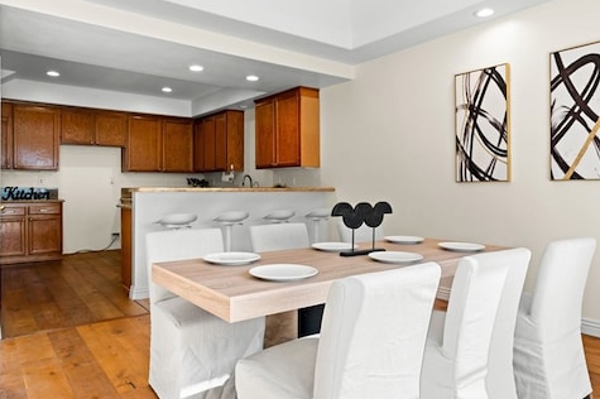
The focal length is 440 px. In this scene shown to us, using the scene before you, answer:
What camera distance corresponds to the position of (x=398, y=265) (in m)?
2.10

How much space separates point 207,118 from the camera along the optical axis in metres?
7.44

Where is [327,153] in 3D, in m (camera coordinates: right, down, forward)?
(0.35, -0.59, 5.52)

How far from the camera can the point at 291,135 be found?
18.4 ft

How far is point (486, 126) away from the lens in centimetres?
370

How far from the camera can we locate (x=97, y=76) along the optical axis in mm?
6098

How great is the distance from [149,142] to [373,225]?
602cm

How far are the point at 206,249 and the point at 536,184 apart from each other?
2.57m

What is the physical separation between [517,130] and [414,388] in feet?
8.98

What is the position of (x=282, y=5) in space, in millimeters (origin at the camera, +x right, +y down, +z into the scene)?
(-157, -1742, 3886)

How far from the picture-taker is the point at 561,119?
3204 millimetres

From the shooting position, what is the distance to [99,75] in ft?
19.7

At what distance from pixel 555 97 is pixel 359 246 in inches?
77.8

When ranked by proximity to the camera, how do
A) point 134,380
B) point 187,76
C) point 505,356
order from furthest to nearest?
1. point 187,76
2. point 134,380
3. point 505,356

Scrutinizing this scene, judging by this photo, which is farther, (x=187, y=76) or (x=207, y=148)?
(x=207, y=148)

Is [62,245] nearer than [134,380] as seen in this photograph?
No

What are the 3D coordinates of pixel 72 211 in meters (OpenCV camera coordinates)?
(-3.54, 0.18, 6.98)

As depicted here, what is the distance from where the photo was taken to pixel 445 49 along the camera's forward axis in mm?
4027

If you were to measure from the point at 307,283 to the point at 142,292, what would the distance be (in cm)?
297

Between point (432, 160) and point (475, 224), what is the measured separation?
0.74 meters

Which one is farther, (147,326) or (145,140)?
(145,140)

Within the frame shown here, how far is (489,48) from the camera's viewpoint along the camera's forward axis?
145 inches

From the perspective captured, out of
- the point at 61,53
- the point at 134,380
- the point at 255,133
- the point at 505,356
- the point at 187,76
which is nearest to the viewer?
the point at 505,356
